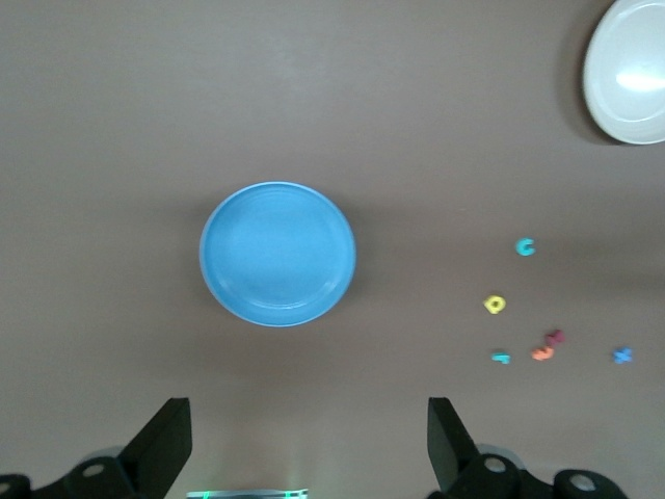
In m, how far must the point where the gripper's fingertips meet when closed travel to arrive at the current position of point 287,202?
0.382

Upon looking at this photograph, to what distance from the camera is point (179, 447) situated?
14.0 centimetres

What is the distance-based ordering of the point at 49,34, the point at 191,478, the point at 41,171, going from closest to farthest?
the point at 49,34 → the point at 41,171 → the point at 191,478

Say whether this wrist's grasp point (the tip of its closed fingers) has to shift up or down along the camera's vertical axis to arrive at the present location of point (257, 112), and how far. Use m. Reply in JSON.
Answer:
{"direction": "up", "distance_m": 0.234}

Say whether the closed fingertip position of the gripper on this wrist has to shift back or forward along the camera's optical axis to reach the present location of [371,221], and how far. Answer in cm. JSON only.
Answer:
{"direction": "forward", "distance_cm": 38.2}

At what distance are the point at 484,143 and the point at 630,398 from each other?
1.757 ft

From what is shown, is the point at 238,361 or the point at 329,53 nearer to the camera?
the point at 329,53

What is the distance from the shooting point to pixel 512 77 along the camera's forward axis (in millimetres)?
506

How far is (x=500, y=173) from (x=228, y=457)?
598 millimetres

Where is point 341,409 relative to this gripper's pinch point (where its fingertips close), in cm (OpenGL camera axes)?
(1.9, -18.3, -47.2)

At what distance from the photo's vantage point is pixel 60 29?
439 mm

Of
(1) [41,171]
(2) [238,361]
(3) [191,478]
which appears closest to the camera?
(1) [41,171]

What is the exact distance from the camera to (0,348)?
54.5cm

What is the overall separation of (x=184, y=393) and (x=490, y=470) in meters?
0.582

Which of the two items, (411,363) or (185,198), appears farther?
(411,363)

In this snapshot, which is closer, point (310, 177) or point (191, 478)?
point (310, 177)

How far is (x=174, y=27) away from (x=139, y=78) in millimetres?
70

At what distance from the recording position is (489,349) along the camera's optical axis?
0.633m

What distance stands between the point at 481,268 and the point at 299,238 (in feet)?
0.881

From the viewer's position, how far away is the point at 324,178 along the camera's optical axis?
20.53 inches

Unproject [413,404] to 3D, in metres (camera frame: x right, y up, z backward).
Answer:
(0.125, -0.244, -0.650)

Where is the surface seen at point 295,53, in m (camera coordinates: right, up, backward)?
(-0.047, 0.236, -0.472)

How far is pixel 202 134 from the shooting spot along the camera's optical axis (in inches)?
19.22

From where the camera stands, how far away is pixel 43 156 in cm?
47.6

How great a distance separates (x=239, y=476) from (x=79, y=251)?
0.432m

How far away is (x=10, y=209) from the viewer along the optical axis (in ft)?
1.610

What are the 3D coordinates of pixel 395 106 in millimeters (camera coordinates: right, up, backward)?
(75, 185, -503)
